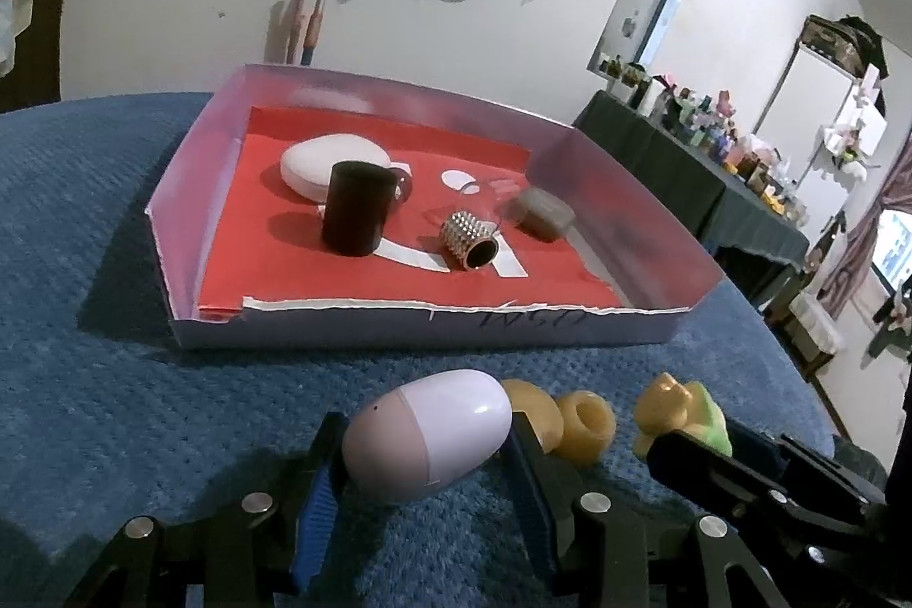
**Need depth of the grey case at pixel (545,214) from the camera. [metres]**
0.297 m

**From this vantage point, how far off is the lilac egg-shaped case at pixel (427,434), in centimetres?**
9.2 cm

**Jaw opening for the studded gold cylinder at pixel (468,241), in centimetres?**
3.8 cm

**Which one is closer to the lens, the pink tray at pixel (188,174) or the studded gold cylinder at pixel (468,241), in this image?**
the pink tray

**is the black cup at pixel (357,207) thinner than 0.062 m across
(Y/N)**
Y

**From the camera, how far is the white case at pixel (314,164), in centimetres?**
24.4 cm

